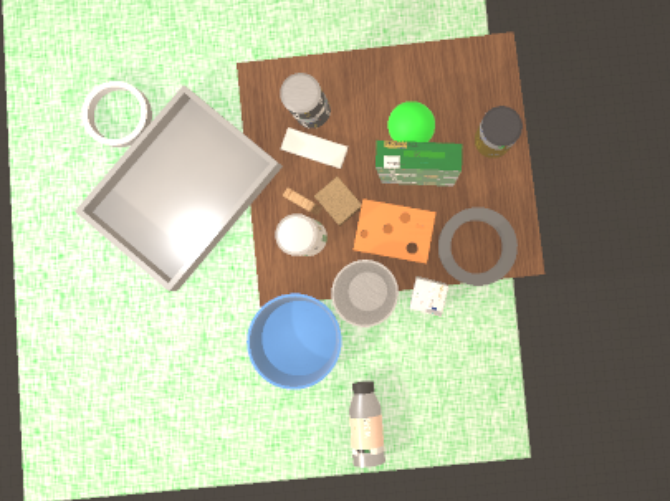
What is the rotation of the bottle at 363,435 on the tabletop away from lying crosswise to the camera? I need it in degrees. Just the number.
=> 85
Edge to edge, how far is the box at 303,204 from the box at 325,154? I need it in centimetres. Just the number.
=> 5.2
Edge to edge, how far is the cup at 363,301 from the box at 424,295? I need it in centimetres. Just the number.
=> 1.8
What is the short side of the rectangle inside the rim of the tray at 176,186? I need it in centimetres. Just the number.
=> 15.7
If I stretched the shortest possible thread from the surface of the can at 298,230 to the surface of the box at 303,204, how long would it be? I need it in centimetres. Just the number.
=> 0.7
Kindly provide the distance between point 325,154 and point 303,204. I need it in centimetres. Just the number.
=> 11.3
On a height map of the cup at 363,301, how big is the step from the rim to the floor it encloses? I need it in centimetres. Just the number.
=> 7.1
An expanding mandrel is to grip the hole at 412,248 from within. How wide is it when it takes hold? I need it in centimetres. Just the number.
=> 1.6
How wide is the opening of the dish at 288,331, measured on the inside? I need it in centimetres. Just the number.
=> 12.1
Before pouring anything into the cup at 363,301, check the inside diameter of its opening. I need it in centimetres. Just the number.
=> 8.4
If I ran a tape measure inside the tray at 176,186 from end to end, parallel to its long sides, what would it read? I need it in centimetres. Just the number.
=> 21.4
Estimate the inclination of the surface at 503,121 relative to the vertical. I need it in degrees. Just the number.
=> 90
